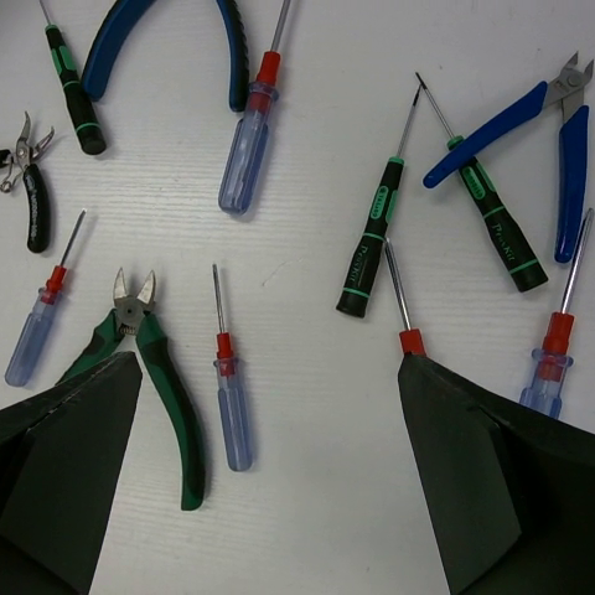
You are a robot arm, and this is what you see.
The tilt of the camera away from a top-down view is 7 degrees.
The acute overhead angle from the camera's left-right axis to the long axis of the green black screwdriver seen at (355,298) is 72 degrees.
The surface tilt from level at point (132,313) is 3 degrees.
